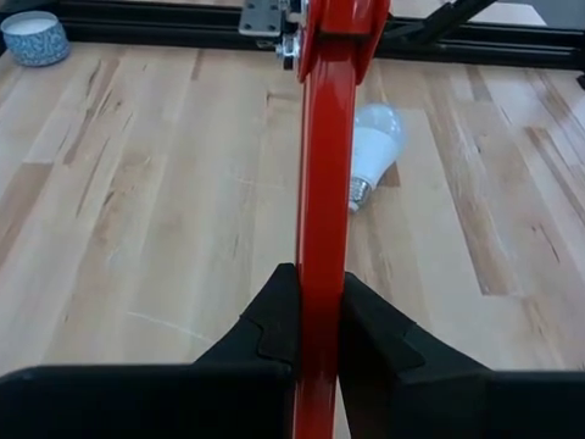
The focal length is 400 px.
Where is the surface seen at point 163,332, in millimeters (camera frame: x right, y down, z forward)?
(-90, 79, 271)

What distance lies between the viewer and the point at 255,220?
13.30 inches

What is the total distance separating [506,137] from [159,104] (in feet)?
1.239

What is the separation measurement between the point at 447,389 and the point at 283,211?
302 millimetres

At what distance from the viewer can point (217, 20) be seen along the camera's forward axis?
50.6 cm

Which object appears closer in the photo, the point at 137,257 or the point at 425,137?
the point at 137,257

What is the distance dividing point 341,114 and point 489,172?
0.365 meters

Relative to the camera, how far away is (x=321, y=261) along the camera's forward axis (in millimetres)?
87

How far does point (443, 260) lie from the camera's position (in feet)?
1.075

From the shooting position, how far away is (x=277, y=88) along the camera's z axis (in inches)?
17.98

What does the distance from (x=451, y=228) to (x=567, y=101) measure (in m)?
0.276

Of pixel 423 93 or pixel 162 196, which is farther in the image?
pixel 423 93

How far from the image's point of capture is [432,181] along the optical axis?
1.258ft

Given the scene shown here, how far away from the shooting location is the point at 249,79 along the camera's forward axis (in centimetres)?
46.3

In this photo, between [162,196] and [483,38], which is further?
[483,38]

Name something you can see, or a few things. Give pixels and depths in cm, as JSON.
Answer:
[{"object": "desk lamp", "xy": [324, 183], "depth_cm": 8.4}]

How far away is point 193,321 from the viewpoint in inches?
10.93

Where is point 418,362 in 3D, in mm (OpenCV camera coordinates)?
(19, 22, 61)
